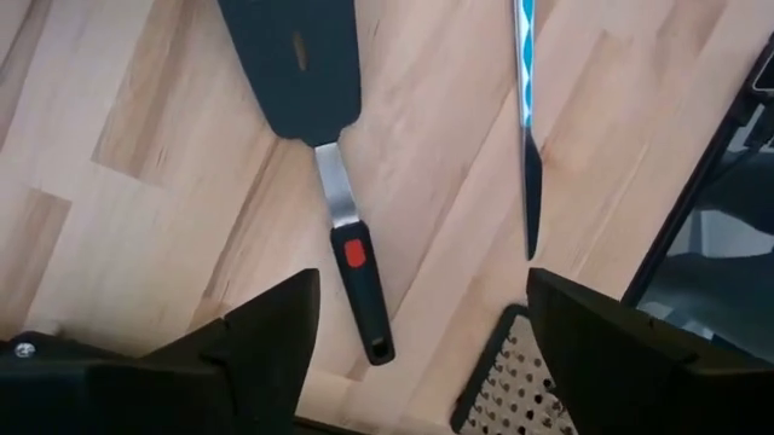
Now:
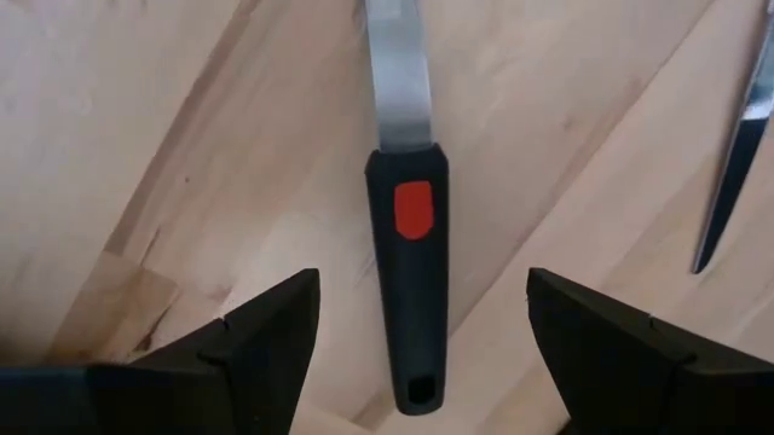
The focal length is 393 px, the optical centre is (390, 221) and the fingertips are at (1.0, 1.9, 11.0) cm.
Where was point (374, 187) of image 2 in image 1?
[334, 245]
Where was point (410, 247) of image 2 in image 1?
[356, 272]
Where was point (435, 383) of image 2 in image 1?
[388, 346]
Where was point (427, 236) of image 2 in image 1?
[363, 264]
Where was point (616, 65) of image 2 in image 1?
[451, 159]
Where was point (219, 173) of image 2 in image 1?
[257, 248]
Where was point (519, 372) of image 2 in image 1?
[440, 334]
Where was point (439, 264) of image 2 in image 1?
[373, 278]
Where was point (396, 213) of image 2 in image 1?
[346, 256]
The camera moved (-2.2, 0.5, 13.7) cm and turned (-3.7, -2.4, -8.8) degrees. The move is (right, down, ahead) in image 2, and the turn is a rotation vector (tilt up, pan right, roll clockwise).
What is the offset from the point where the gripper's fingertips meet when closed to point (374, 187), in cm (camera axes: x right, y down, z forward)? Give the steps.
In image 1: (334, 245)
Lens distortion: small
Without the rotation = (334, 245) rotated by (3.7, 2.4, 8.8) degrees = (350, 212)
Parallax in y = 212 - 187 = 25 px
Pixels from centre = 212 - 221 = -9 px
Depth = (focal length * move down - pixels from centre * move ahead) / parallax = (393 * 0.5 - (-9) * 13.7) / 25 = (196.5 - (-123.3)) / 25 = 319.8 / 25 = 12.8 cm
Right of the camera = (x - centre x) * depth / focal length = (374 - 390) * 12.8 / 393 = -0.5 cm
Down from the camera = (y - centre y) * depth / focal length = (187 - 221) * 12.8 / 393 = -1.1 cm
Offset = (right, down, depth) - fingertips = (-0.5, -1.1, 12.8) - (1.0, 1.9, 11.0) = (-1.5, -3.0, 1.8) cm
Is that point where the fingertips would close? no
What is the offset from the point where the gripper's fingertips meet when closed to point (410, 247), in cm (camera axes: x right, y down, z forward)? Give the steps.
In image 1: (356, 272)
Lens distortion: small
Without the rotation = (356, 272) rotated by (3.7, 2.4, 8.8) degrees = (367, 242)
Parallax in x = 367 - 410 = -43 px
Pixels from centre = 367 - 390 = -23 px
Depth = (focal length * move right - pixels from centre * move ahead) / parallax = (393 * (-2.2) - (-23) * 13.7) / (-43) = (-864.6 - (-315.1)) / (-43) = -549.5 / (-43) = 12.8 cm
Right of the camera = (x - centre x) * depth / focal length = (410 - 390) * 12.8 / 393 = 0.7 cm
Down from the camera = (y - centre y) * depth / focal length = (247 - 221) * 12.8 / 393 = 0.8 cm
Offset = (right, down, depth) - fingertips = (0.7, 0.8, 12.8) - (1.0, 1.9, 11.0) = (-0.3, -1.1, 1.8) cm
Is that point where the fingertips would close? no
